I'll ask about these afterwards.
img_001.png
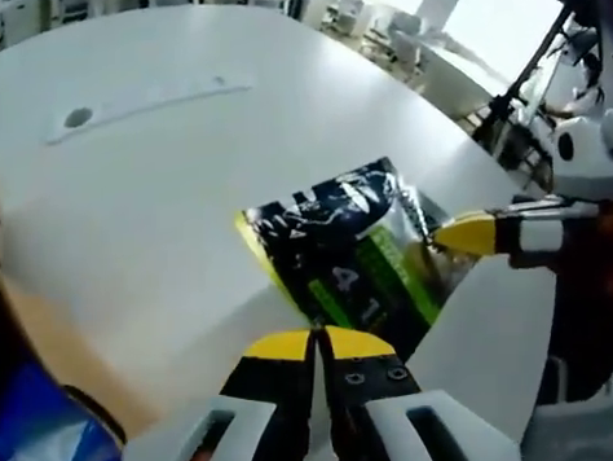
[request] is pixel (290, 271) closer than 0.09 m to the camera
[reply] No
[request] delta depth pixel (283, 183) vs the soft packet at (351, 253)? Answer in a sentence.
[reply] Along the depth axis, pixel (283, 183) lies beyond the soft packet at (351, 253) by 0.110 m.
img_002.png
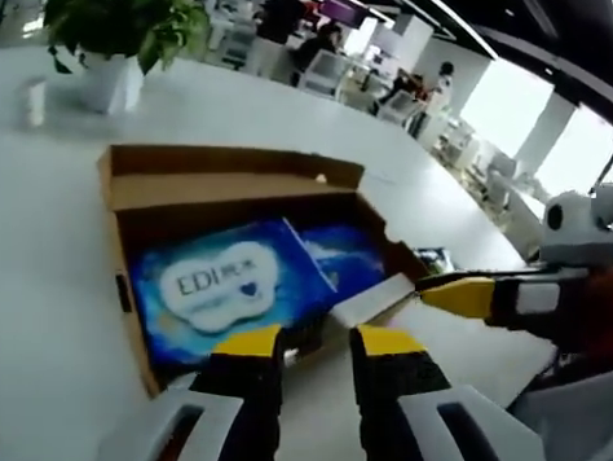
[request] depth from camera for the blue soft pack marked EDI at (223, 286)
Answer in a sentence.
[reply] The camera is separated from the blue soft pack marked EDI at (223, 286) by 0.228 m.
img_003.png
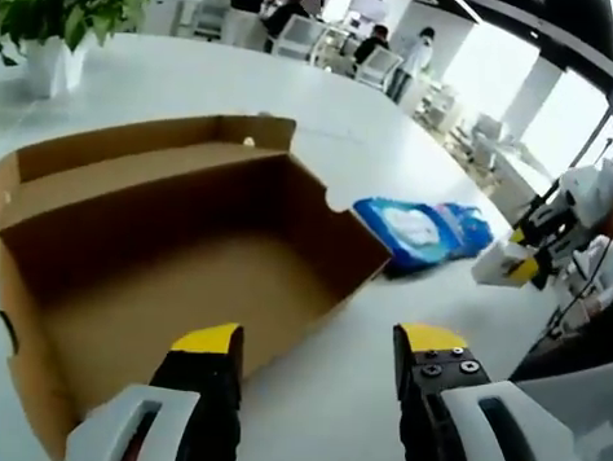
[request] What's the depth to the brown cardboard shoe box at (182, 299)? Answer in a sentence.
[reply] From the viewpoint of this photo, the brown cardboard shoe box at (182, 299) is 0.223 m away.
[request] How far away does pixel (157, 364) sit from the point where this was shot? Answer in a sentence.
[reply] Along the camera's viewing axis, pixel (157, 364) is 0.176 m out.
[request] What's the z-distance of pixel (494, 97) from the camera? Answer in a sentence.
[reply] In camera coordinates, pixel (494, 97) has a depth of 3.727 m.
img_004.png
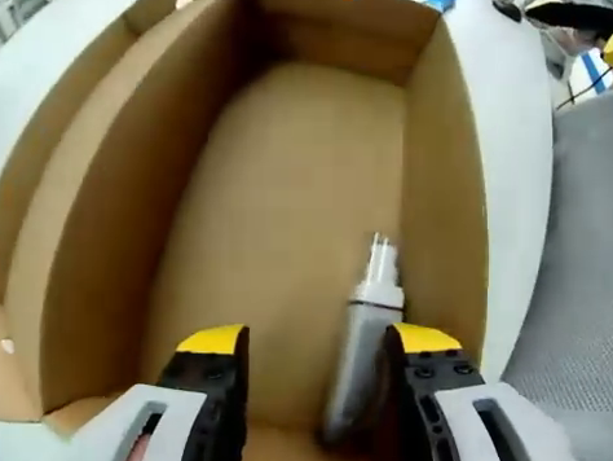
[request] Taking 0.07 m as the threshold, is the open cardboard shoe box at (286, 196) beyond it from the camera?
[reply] Yes
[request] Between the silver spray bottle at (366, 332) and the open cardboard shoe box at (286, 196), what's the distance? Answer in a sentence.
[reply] As the crow flies, the silver spray bottle at (366, 332) to the open cardboard shoe box at (286, 196) is 0.096 m.
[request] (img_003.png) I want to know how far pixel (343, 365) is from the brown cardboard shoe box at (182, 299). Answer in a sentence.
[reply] The direct distance between pixel (343, 365) and the brown cardboard shoe box at (182, 299) works out to 0.160 m.
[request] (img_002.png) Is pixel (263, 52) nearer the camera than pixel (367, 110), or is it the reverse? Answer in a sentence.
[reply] Between pixel (263, 52) and pixel (367, 110), the one more in the foreground is pixel (263, 52).
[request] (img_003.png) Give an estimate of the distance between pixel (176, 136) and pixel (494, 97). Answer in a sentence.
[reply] The distance from pixel (176, 136) to pixel (494, 97) is 5.467 m.
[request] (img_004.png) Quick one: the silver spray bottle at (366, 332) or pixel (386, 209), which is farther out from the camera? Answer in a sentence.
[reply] In terms of distance to the camera, between pixel (386, 209) and the silver spray bottle at (366, 332) the larger belongs to pixel (386, 209).
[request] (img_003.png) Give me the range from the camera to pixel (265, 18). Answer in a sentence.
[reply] In camera coordinates, pixel (265, 18) has a depth of 2.133 m.
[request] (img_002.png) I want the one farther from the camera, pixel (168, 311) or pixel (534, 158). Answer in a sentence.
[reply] Seen from the camera, of pixel (168, 311) and pixel (534, 158) the further one is pixel (534, 158).
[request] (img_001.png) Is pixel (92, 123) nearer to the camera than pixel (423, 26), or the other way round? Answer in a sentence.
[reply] Out of pixel (423, 26) and pixel (92, 123), closest to the camera is pixel (92, 123).
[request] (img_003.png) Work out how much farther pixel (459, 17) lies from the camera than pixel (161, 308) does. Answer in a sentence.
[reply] The depth of pixel (459, 17) minus the depth of pixel (161, 308) comes out to 3.553 m.
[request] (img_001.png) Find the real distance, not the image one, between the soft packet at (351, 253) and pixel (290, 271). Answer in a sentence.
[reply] The soft packet at (351, 253) and pixel (290, 271) sit about 0.040 m from each other.
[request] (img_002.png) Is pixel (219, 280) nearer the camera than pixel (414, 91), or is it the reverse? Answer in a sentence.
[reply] Of pixel (219, 280) and pixel (414, 91), the lower depth value goes to pixel (219, 280).
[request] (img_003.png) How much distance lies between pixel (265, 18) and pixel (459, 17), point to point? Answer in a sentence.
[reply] distance from pixel (265, 18) to pixel (459, 17) is roughly 4.605 m
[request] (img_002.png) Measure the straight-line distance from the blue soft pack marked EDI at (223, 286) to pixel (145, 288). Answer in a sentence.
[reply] Going straight from the blue soft pack marked EDI at (223, 286) to pixel (145, 288) covers 0.070 m.
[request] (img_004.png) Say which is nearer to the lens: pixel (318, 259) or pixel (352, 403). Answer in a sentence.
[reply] Between pixel (352, 403) and pixel (318, 259), the nearer to the camera turns out to be pixel (352, 403).
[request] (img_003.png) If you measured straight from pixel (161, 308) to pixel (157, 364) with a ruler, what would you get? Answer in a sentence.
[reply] The estimated distance from pixel (157, 364) to pixel (161, 308) is 0.051 m.
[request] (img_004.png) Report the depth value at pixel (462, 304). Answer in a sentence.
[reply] By my estimate, pixel (462, 304) is 0.092 m from the camera.
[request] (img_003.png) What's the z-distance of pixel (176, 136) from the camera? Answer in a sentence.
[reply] Along the camera's viewing axis, pixel (176, 136) is 0.322 m out.
